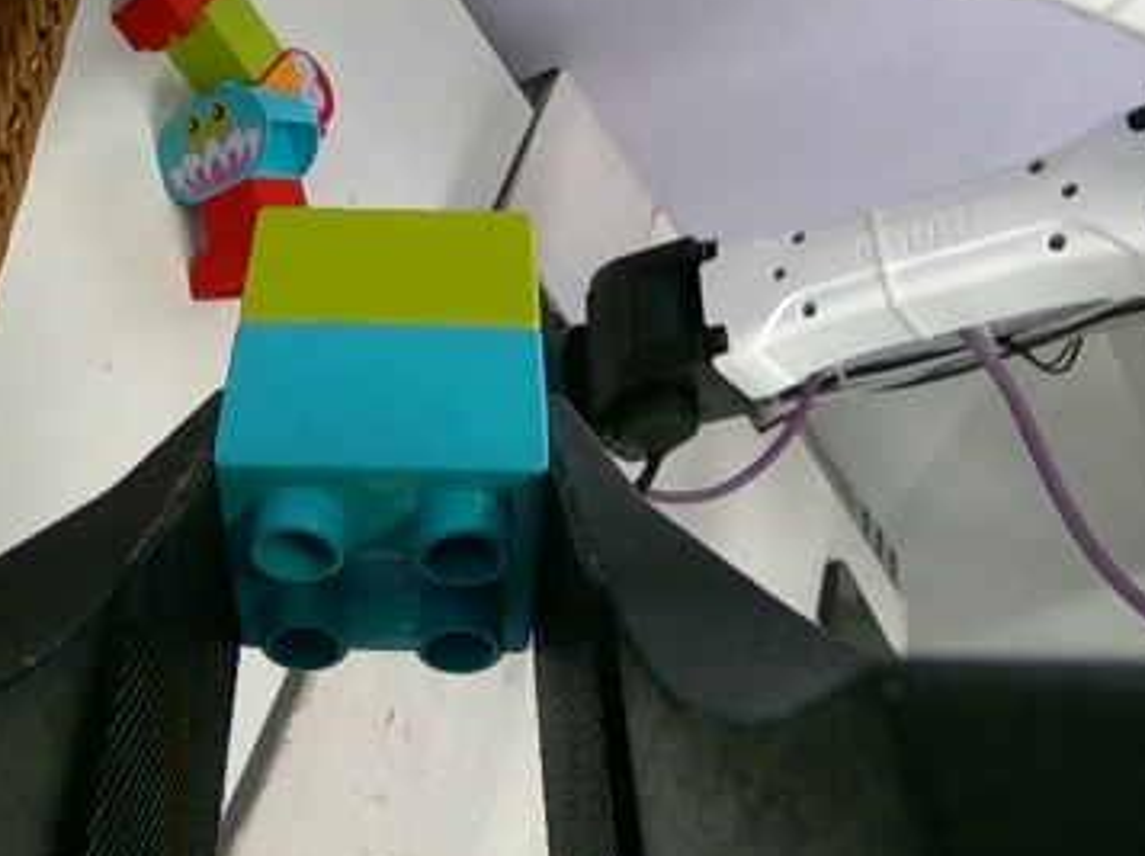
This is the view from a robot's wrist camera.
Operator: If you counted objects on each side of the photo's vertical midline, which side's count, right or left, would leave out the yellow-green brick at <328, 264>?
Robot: Right.
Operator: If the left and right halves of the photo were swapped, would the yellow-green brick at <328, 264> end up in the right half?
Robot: Yes.
